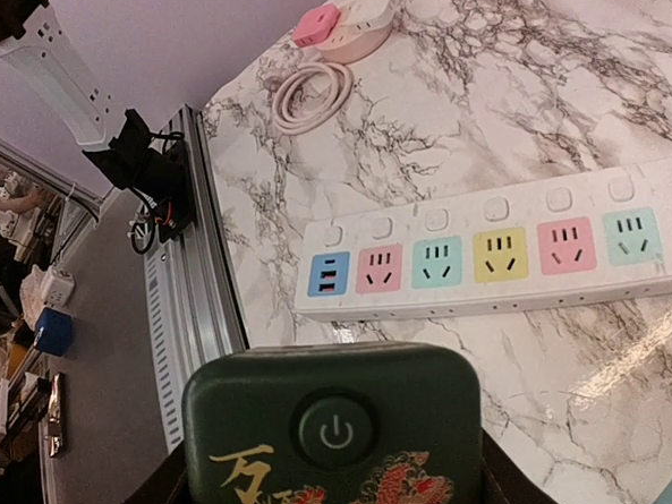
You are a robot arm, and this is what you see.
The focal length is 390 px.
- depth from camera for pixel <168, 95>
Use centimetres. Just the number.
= 63.6
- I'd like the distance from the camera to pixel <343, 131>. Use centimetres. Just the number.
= 39.1
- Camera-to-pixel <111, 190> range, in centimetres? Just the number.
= 72.5
